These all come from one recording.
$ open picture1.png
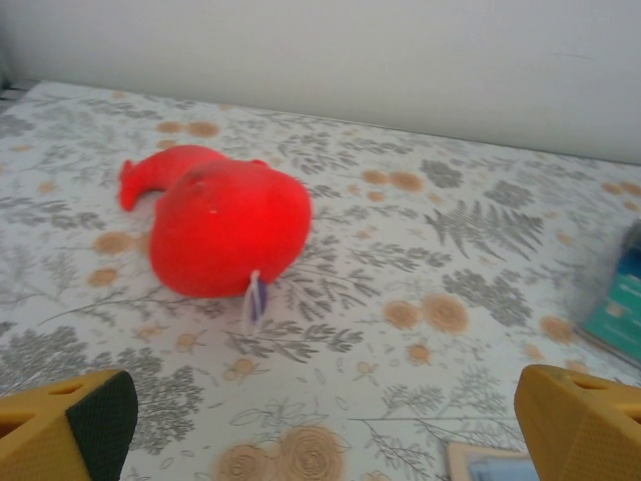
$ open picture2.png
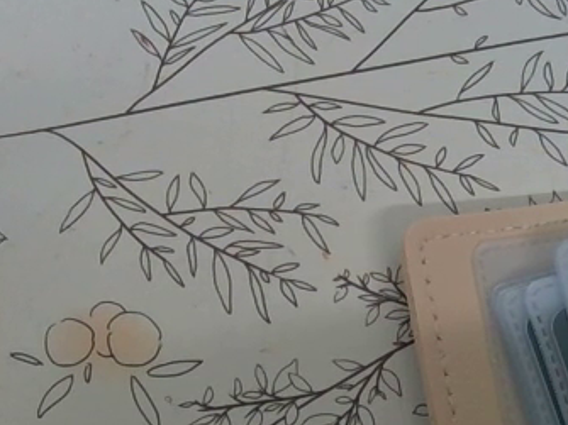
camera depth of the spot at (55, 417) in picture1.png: 69 mm
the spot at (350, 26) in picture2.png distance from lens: 124 mm
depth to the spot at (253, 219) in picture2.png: 115 mm
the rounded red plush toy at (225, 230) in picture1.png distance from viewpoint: 259 mm
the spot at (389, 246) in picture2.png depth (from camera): 113 mm
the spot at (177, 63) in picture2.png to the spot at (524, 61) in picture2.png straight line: 62 mm
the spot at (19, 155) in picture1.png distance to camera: 409 mm
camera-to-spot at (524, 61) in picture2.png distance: 121 mm
